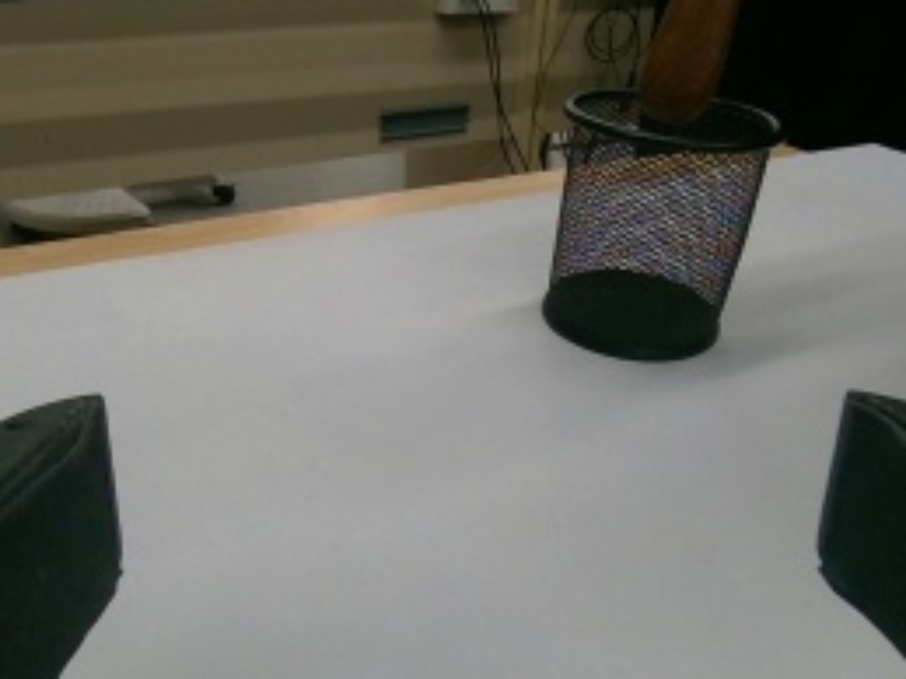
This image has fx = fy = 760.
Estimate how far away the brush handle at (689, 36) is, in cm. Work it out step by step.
Actual size ~ 2.9 cm
Edges: (659, 28), (726, 46)
Size in pixels = sqrt((726 - 659)**2 + (46 - 28)**2) = 69 px
Depth = focal length * actual size / size in pixels = 760 * 2.9 / 69 = 31.9 cm
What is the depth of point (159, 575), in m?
0.23
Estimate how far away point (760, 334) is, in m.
0.36
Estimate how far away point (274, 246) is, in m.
0.44
